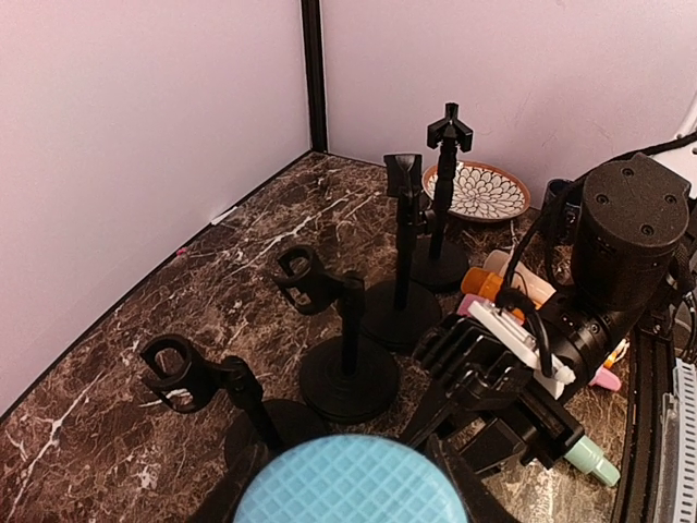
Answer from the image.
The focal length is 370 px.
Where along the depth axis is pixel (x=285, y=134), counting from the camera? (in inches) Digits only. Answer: 31.6
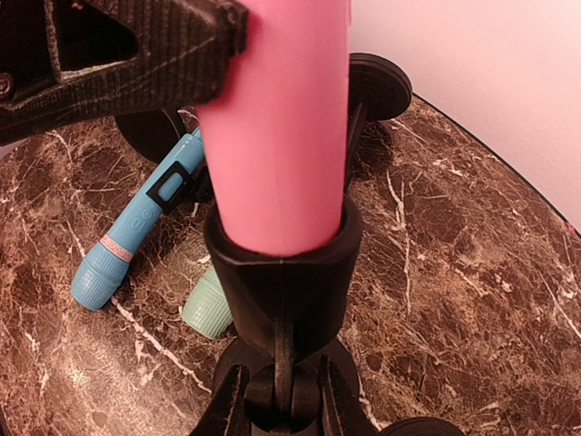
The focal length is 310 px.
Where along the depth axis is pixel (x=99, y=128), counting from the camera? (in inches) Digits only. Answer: 16.5
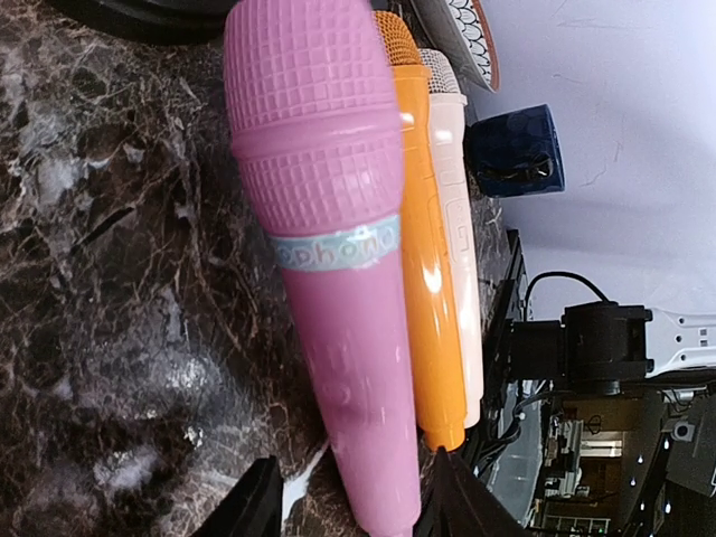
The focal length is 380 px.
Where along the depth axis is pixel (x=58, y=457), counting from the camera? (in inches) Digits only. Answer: 2.6
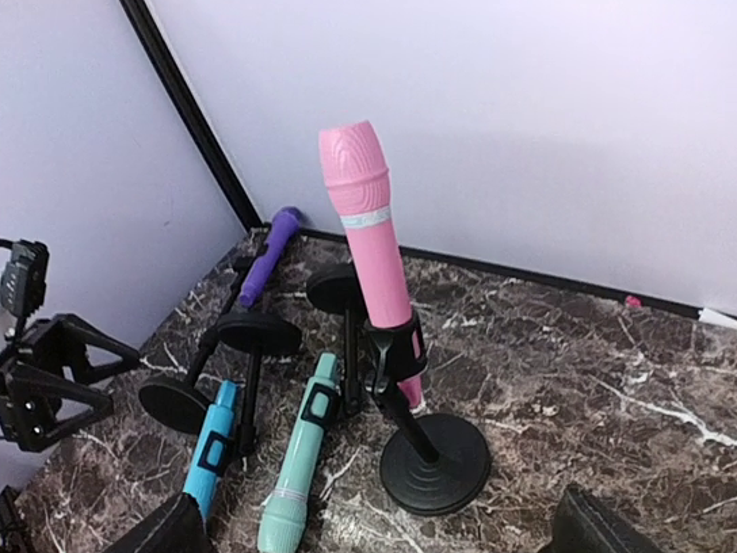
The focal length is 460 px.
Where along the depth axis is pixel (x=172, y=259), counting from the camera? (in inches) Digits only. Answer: 33.0
